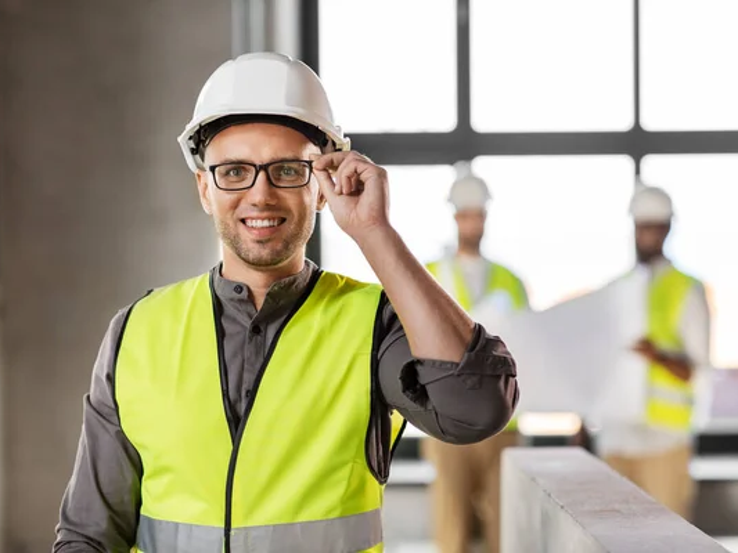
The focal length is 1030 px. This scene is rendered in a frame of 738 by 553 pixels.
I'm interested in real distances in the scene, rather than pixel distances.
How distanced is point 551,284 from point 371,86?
1307 millimetres

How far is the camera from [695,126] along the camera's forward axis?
499cm

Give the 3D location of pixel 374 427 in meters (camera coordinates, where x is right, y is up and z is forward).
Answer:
(0.01, -0.21, 1.44)

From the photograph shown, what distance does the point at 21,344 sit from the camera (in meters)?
4.20

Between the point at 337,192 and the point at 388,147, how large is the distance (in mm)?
3640

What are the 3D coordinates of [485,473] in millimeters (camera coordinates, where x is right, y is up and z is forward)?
(455, -772, 4018)

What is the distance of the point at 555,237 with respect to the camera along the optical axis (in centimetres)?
499

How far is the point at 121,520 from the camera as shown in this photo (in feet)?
4.75

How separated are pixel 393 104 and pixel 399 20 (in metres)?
0.41

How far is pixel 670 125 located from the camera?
499cm

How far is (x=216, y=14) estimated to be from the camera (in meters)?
4.23

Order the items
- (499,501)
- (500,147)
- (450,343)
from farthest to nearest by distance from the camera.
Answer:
1. (500,147)
2. (499,501)
3. (450,343)

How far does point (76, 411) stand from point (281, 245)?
3.06 metres

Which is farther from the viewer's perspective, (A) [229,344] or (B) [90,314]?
(B) [90,314]

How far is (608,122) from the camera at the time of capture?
499 cm

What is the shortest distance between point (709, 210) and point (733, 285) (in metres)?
0.39

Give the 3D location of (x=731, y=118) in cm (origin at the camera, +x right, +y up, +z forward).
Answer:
(177, 77, 500)

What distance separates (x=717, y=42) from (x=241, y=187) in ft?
13.6

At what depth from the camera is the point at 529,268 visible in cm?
503

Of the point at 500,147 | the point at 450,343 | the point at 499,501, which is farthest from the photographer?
the point at 500,147

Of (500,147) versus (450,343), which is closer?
(450,343)

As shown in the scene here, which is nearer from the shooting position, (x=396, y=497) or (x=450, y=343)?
(x=450, y=343)

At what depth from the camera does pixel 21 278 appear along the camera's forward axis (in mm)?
4196
